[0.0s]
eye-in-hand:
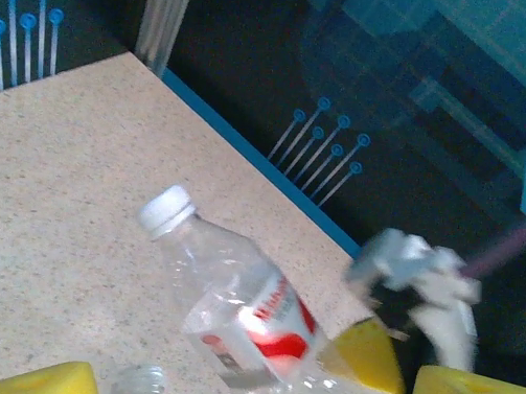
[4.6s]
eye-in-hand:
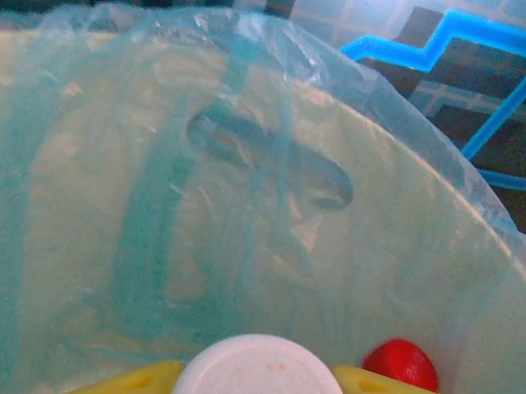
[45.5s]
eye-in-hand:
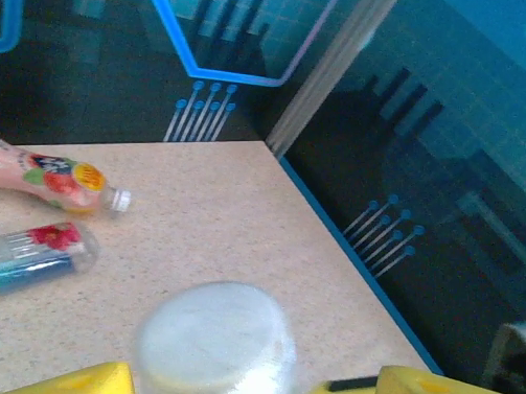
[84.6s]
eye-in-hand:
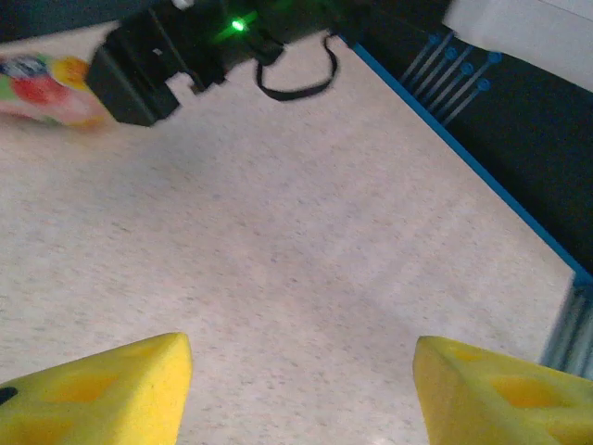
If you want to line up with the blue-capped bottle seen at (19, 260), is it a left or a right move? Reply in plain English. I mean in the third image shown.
Left, judging by the image.
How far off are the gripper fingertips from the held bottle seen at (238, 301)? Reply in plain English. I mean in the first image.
0.122m.
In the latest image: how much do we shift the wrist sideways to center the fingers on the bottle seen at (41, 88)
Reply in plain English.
I'd say 0.242m left.
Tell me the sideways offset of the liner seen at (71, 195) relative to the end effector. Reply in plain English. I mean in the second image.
Roughly 0.091m left.
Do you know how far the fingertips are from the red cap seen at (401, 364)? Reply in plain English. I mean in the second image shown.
Close to 0.113m.
